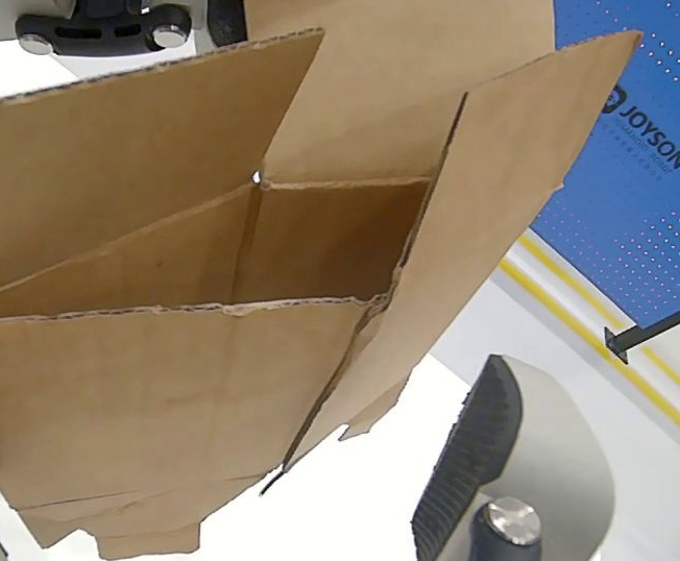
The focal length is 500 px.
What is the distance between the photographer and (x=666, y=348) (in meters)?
2.501

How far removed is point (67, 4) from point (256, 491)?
334 millimetres

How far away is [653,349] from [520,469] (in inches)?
109.60

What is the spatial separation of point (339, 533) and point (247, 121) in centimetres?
37.6

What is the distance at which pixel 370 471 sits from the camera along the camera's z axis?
1.436ft

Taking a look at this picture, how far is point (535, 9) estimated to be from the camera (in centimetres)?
13.4

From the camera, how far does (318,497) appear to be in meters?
0.391

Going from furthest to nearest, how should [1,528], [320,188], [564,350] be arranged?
[564,350] → [1,528] → [320,188]

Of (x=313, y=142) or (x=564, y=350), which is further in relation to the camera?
(x=564, y=350)

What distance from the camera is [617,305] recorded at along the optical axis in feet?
7.684

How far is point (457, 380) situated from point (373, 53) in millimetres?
503

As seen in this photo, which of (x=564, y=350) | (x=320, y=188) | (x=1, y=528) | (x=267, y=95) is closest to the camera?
(x=267, y=95)

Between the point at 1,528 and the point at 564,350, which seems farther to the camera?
the point at 564,350

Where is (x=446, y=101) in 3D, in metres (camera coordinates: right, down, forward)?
(0.023, -0.039, 0.125)

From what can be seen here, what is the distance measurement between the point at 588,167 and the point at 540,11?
6.630ft

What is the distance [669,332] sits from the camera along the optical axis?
8.061ft

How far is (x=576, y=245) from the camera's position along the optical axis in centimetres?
219.1

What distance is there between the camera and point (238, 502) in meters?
0.349

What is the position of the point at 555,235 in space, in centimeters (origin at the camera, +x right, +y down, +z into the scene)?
(81.9, -15.5, 217.0)

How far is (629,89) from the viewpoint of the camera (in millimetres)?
1788

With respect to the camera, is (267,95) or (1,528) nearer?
(267,95)

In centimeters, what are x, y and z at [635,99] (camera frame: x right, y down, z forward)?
(91.4, -55.5, 180.4)

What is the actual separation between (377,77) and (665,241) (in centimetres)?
233.3
